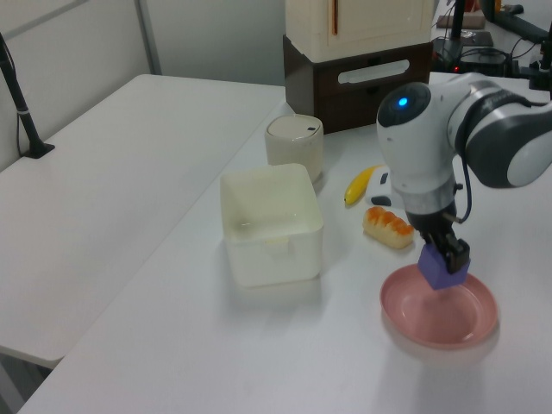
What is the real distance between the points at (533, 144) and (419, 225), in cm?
23.0
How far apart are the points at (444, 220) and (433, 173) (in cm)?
10.6
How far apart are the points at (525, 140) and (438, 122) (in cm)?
10.5
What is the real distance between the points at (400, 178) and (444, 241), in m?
0.15
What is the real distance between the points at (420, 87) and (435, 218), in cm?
20.8
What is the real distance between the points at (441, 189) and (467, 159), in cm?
7.3
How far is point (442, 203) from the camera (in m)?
0.74
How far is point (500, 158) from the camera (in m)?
0.61
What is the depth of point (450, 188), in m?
0.74
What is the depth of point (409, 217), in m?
0.80
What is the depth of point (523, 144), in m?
0.60
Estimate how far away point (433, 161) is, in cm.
68.4
